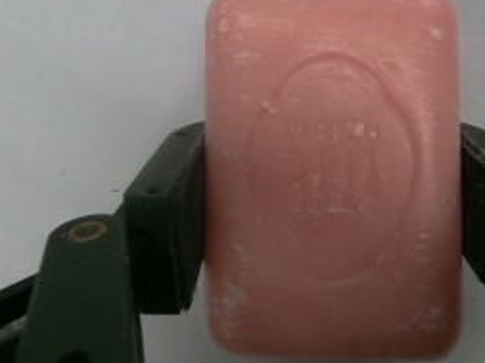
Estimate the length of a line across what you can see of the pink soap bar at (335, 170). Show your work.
Actual size: about 4.4 cm
Endpoints: (206, 170), (459, 170)
Size in pixels = 459 - 206 = 253 px
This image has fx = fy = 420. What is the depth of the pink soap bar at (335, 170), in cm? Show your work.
Distance = focal length * actual size / size in pixels = 420 * 4.4 / 253 = 7.3 cm
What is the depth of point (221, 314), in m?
0.07
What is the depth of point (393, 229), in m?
0.07
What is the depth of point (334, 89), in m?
0.07
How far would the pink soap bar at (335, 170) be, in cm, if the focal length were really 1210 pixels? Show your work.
Distance = focal length * actual size / size in pixels = 1210 * 4.4 / 253 = 21.0 cm
